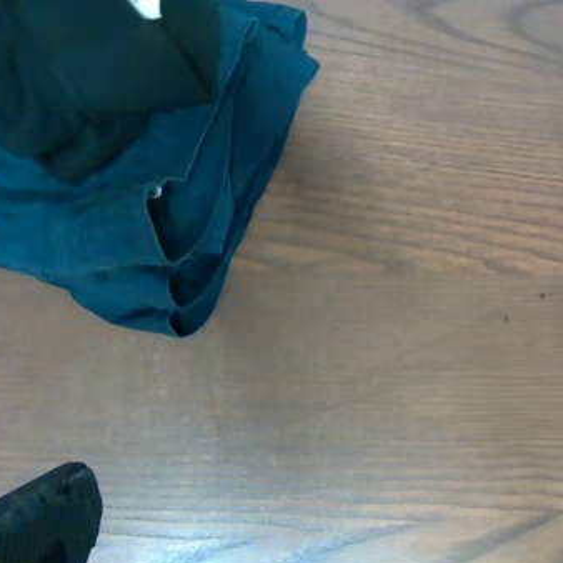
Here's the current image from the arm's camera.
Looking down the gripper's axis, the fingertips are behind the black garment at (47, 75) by 9.3 inches.
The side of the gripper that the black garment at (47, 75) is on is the left.
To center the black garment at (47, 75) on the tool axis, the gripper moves 6.4 inches to the left and 2.1 inches up.
